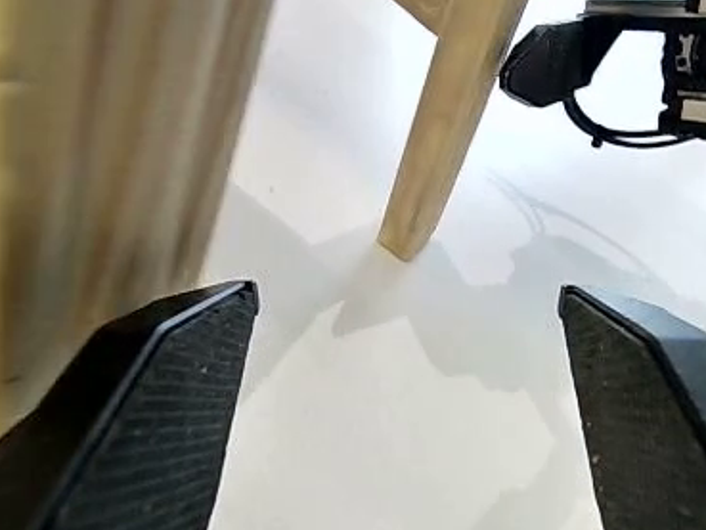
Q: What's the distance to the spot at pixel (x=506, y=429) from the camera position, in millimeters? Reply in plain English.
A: The camera is separated from the spot at pixel (x=506, y=429) by 239 millimeters.
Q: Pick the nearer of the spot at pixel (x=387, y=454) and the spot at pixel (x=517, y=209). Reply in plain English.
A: Of the spot at pixel (x=387, y=454) and the spot at pixel (x=517, y=209), the one in front from the camera's view is the spot at pixel (x=387, y=454).
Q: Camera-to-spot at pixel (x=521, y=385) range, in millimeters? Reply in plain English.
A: From the lens, the spot at pixel (x=521, y=385) is about 257 millimeters away.
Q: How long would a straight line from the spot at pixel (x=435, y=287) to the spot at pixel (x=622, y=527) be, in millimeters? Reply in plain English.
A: Taking depth into account, the spot at pixel (x=435, y=287) and the spot at pixel (x=622, y=527) are 200 millimeters apart.
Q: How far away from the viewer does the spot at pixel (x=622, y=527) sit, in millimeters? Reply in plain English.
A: In camera coordinates, the spot at pixel (x=622, y=527) has a depth of 75 millimeters.
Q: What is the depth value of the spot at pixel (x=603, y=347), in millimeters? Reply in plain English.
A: The z-distance from the camera to the spot at pixel (x=603, y=347) is 81 millimeters.
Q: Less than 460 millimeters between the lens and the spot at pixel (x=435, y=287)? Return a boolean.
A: True
